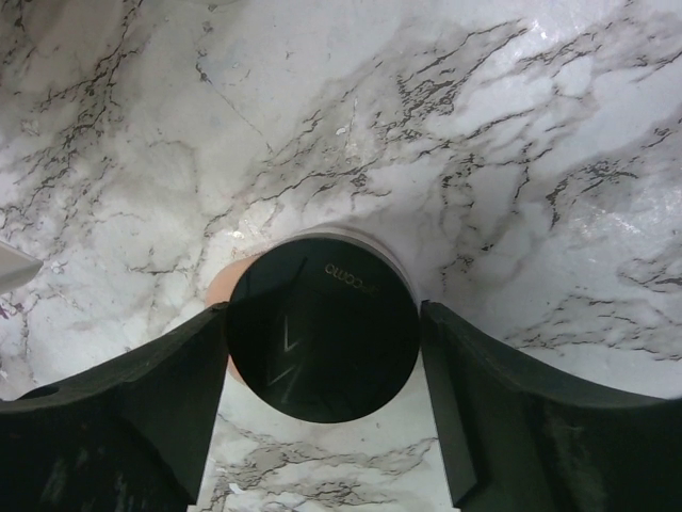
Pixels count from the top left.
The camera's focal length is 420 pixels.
In reality, the compact is 6.3 cm wide.
From the lens, the table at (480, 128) is about 13.1 cm away.
The z-distance from the camera to the compact is 13.3 cm.
